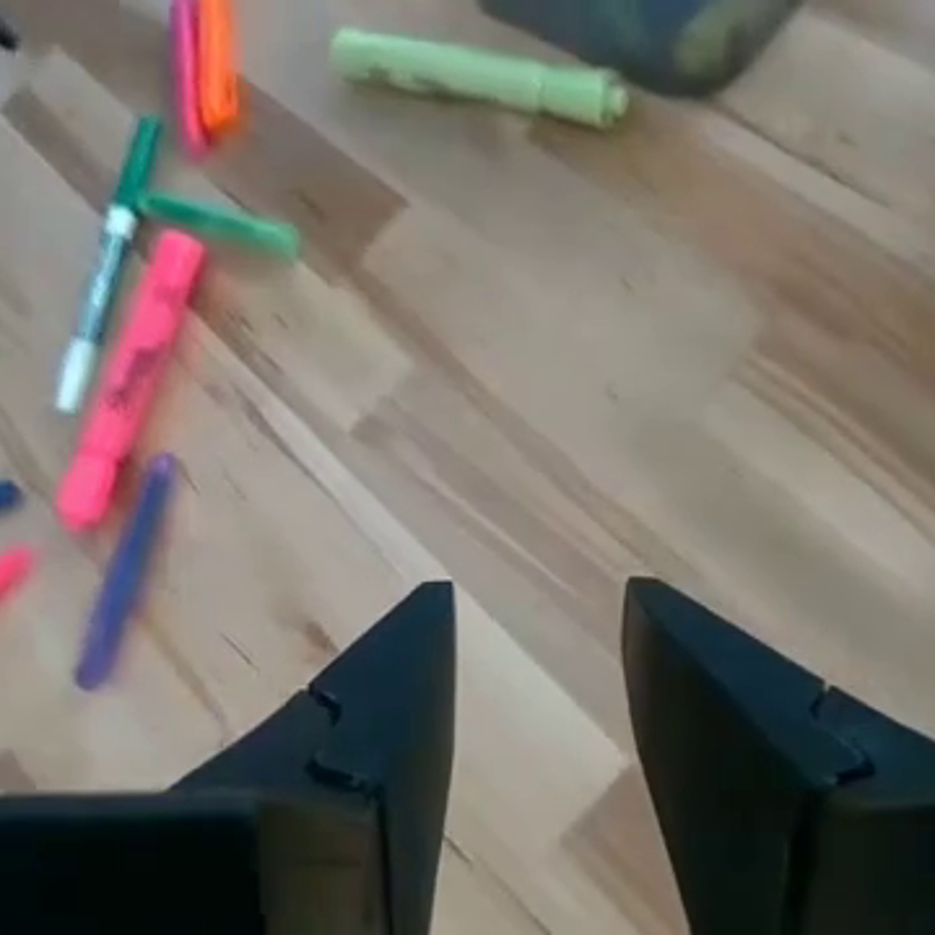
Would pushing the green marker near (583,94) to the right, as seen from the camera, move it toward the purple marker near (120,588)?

no

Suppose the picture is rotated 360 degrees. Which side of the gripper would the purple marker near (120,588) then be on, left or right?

left

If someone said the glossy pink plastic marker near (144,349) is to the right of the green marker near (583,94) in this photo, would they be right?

no

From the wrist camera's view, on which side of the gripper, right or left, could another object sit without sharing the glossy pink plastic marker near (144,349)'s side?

right

